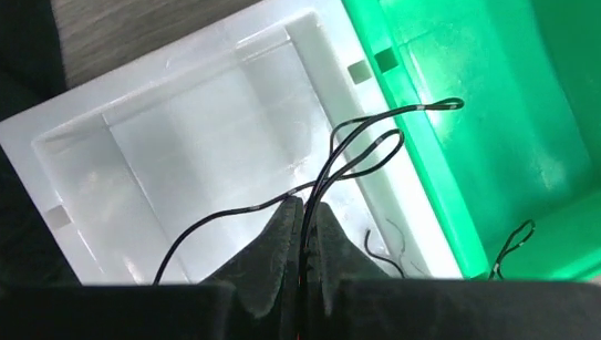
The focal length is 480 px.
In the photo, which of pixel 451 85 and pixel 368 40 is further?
pixel 451 85

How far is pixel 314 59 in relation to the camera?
199mm

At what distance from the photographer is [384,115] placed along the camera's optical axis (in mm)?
163

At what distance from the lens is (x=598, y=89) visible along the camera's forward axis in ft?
0.737

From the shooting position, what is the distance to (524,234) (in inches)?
10.08

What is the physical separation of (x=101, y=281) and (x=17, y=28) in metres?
0.126

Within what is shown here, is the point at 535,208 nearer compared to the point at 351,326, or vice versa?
the point at 351,326

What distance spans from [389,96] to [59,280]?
0.170 m

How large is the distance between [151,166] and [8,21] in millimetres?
88

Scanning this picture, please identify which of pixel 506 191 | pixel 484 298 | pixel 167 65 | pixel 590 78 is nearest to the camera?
pixel 484 298

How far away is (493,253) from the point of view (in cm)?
25.9

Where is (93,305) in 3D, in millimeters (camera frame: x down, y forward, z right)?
(10, 35, -15)

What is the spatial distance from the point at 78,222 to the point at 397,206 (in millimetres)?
111

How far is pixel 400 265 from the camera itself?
0.239 metres

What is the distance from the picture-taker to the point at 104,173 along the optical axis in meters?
0.196

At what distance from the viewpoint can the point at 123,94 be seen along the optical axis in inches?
6.13

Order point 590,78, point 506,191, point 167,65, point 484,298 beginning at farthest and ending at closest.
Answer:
point 506,191 > point 590,78 > point 167,65 > point 484,298

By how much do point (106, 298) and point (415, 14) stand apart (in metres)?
0.229

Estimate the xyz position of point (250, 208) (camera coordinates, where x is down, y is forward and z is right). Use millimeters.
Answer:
(19, 243, -25)

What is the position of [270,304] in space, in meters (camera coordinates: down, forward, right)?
(0.020, 0.074, -0.004)

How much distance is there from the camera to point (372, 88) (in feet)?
0.535

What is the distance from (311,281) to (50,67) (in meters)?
0.186

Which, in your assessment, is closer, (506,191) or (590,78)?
(590,78)
